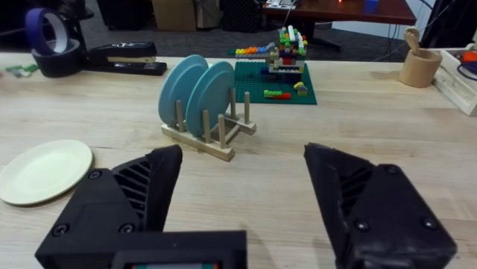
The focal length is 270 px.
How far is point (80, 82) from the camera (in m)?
0.566
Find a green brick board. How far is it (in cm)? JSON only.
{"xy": [252, 82], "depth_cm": 55.2}
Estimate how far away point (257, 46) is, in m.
2.819
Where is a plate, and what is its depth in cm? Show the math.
Location: (188, 71)
Endpoints: (163, 121), (195, 55)
Span in pixels = √((195 − 163)² + (121 − 55)²) = 73 px
True span ≈ 10.4 cm
Distance = focal length × true span ÷ span in pixels = 270 × 10.4 ÷ 73 = 38.5 cm
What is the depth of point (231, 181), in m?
0.363
